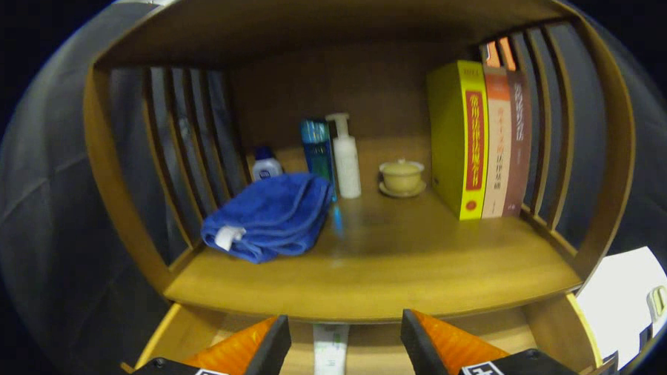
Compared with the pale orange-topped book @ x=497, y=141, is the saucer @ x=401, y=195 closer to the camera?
No.
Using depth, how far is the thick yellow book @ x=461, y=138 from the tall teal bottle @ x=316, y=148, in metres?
0.253m.
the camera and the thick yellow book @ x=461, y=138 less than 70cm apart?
Yes.
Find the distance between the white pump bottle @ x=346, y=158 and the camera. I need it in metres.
0.468m.
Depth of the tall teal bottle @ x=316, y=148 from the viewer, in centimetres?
44.6cm.
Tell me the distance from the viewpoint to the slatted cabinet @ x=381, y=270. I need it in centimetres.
26.5cm.
